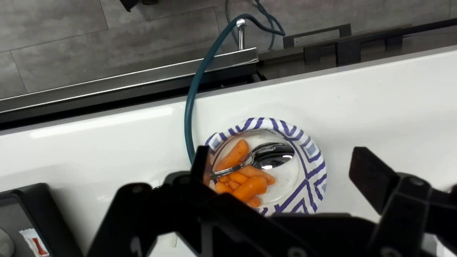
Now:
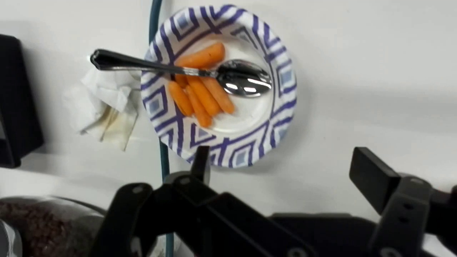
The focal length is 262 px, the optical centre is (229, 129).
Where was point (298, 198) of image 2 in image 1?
hidden
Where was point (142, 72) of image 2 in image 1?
hidden
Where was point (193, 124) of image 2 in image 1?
hidden
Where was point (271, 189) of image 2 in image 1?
hidden
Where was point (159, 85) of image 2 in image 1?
hidden
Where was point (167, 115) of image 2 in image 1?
hidden
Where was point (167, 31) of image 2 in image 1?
hidden
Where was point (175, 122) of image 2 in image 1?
hidden
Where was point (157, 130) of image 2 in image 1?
hidden
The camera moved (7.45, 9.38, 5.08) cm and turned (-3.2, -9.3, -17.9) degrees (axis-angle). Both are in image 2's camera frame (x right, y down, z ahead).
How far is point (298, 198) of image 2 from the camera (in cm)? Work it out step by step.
In image 1: hidden, so can't triangulate
Depth ≈ 28.8 cm
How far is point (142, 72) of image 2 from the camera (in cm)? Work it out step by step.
In image 1: hidden, so can't triangulate
Depth ≈ 24.8 cm
